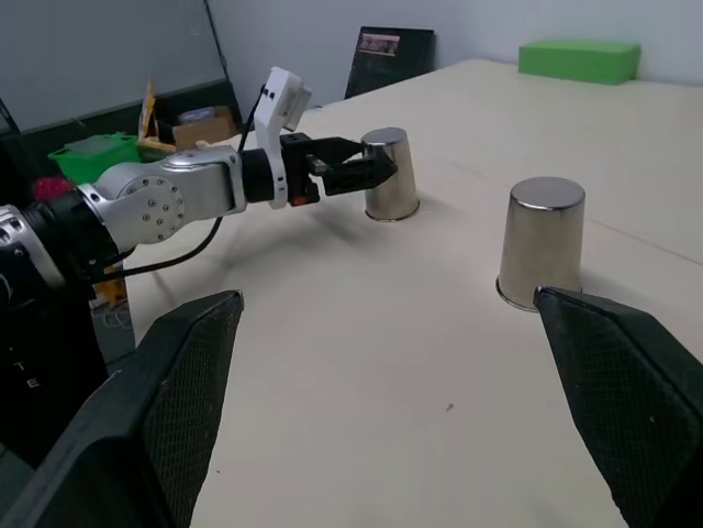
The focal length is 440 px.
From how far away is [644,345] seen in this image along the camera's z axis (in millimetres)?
68

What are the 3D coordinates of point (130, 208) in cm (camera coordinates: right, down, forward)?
(-15.8, -4.1, 31.6)

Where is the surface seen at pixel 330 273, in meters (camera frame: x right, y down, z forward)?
(-0.013, 0.008, 0.358)

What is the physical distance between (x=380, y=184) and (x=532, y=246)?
0.161 meters

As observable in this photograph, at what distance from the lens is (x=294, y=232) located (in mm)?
421

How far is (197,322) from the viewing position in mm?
76

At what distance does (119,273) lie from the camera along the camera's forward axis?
0.356 meters

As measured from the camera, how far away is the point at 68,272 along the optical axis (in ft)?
0.998

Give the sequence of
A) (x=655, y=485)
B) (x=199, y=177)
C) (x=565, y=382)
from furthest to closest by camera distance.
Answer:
1. (x=199, y=177)
2. (x=565, y=382)
3. (x=655, y=485)

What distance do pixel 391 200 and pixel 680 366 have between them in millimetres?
350

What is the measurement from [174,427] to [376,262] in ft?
0.996

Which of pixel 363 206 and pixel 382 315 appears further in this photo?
pixel 363 206

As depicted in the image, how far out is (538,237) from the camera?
0.884 feet

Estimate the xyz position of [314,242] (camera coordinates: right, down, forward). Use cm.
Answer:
(-2.9, -2.0, 40.0)

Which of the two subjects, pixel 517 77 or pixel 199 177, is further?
pixel 517 77

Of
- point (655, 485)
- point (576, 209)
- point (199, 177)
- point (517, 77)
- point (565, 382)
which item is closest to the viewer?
point (655, 485)

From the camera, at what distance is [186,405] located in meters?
0.068

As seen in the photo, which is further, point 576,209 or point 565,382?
point 576,209

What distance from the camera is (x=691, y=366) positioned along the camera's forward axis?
6.4cm

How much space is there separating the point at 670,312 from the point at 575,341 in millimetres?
237

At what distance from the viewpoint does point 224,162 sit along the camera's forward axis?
0.349m

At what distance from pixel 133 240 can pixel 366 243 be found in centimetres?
18.9

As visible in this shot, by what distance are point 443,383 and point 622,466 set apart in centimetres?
18.6
